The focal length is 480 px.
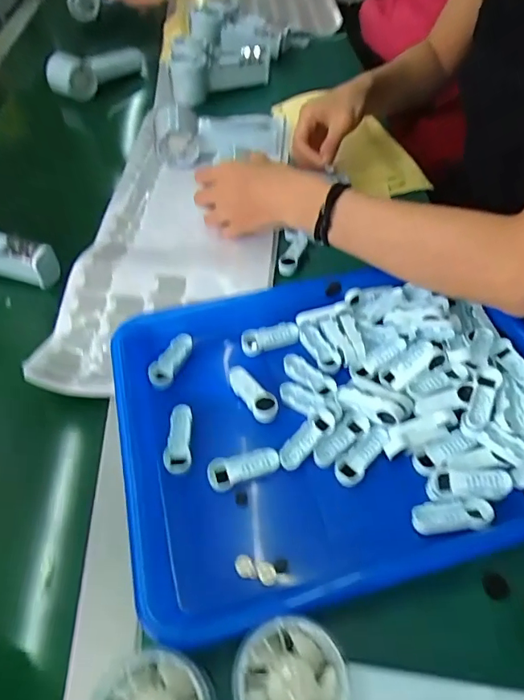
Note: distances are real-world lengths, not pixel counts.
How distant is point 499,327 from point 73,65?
2.159ft

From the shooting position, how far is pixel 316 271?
523mm

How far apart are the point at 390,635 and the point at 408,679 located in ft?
0.17

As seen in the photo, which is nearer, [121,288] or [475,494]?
[475,494]

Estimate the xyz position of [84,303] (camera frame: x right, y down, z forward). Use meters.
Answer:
(-0.167, -0.043, 0.456)

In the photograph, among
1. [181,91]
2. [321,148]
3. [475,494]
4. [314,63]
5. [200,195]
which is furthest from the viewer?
[314,63]

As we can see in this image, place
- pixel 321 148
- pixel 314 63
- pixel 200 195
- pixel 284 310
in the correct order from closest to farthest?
pixel 284 310
pixel 200 195
pixel 321 148
pixel 314 63

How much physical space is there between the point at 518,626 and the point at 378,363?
194 millimetres

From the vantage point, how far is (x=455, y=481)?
327mm

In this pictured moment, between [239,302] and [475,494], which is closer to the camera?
[475,494]

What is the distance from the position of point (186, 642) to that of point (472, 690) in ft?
0.49

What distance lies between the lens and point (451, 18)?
2.065ft

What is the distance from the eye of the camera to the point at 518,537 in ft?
0.96

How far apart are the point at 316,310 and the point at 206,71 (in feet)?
1.44

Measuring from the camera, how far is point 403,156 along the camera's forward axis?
0.64 m

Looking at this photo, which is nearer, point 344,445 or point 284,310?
point 344,445

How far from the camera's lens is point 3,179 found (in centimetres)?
114.5

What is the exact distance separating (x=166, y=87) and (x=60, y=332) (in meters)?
0.59

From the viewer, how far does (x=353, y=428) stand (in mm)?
367

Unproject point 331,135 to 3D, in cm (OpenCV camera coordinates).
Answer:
(7.8, -24.0, 54.3)

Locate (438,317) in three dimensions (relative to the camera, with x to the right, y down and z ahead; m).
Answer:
(0.146, -0.027, 0.402)

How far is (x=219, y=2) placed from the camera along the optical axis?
2.359ft

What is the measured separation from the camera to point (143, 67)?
74.1 cm
